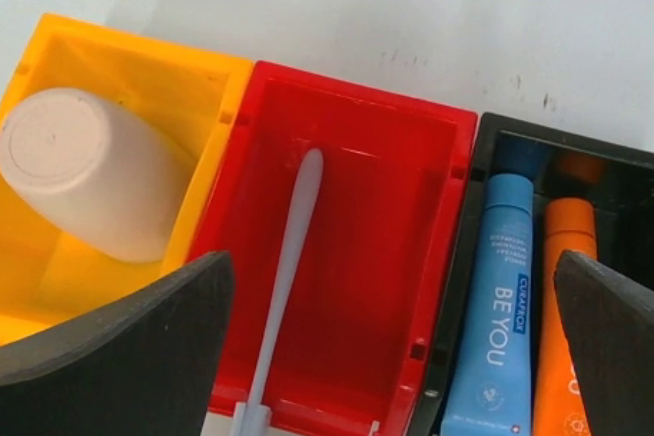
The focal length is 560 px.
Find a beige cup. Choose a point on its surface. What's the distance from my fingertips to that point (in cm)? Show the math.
Where the fingertips would meet: at (392, 264), depth: about 14.9 cm
Beige cup: at (92, 170), depth: about 24.9 cm
Ahead = object depth - fingertip depth = 24.9 - 14.9 = 10.0 cm
Right of the fingertips: about -13.5 cm
Down from the fingertips: about -3.0 cm
Total distance = sqrt(ahead^2 + right^2 + down^2) = sqrt(10.0^2 + (-13.5)^2 + (-3.0)^2) = 17.1 cm
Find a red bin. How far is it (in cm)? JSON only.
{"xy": [364, 269], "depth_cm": 34.3}
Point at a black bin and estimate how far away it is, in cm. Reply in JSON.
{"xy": [648, 213], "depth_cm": 31.6}
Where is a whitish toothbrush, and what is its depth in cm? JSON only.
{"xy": [284, 285], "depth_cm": 30.8}
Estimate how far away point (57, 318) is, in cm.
31.0
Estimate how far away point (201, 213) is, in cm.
27.6
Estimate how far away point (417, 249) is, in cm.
34.6
